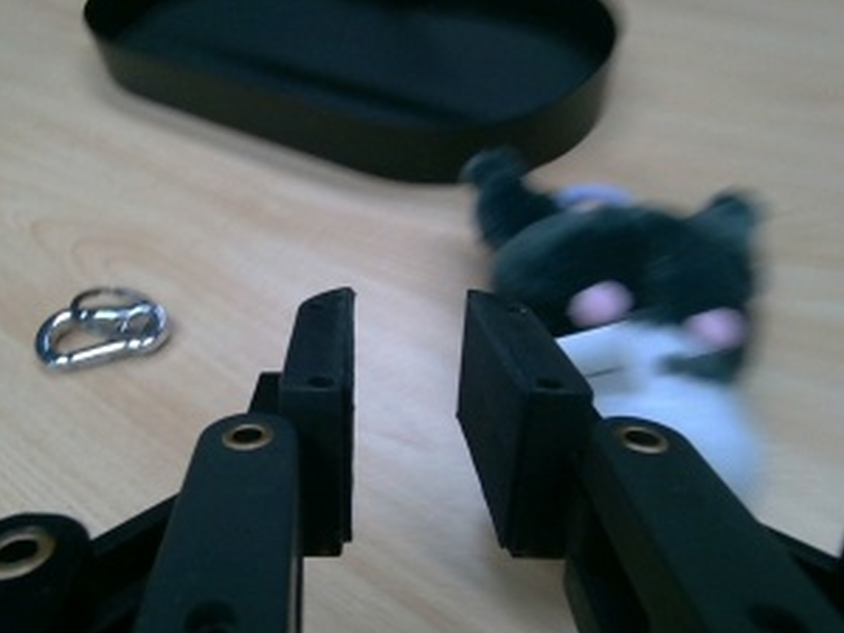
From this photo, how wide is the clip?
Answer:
4.7 cm, roughly.
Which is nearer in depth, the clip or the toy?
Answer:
Closer: the toy
